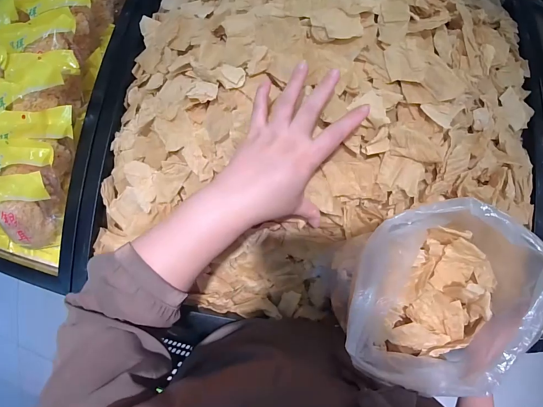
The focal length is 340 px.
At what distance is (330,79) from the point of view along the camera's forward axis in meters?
0.319

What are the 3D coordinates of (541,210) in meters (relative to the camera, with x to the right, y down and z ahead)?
(0.497, 0.010, 0.481)

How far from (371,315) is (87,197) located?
456mm

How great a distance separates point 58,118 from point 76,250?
0.215 meters

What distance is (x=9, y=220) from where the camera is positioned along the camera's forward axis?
1.486 feet

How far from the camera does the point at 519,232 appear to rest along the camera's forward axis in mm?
241

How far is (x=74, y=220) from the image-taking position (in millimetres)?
491

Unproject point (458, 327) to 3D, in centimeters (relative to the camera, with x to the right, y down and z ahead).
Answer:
(19.3, 12.7, 29.4)

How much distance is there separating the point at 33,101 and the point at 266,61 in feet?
1.279

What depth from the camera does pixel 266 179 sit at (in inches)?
12.64

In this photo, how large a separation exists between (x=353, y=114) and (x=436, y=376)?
10.17 inches

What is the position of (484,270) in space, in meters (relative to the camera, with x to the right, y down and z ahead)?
(0.242, 0.075, 0.325)

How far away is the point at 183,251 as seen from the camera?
306mm

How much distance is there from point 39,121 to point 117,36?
8.60 inches

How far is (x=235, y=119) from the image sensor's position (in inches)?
15.18

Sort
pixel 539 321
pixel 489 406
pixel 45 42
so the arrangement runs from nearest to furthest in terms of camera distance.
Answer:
pixel 539 321 < pixel 489 406 < pixel 45 42

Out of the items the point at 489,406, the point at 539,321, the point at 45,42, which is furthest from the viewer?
the point at 45,42

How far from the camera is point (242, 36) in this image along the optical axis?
1.455 feet

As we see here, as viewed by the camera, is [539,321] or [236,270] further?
[236,270]

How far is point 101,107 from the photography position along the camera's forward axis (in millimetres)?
513

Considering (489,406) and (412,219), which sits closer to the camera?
(412,219)

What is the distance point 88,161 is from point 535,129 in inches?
32.32

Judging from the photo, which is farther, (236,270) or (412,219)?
(236,270)
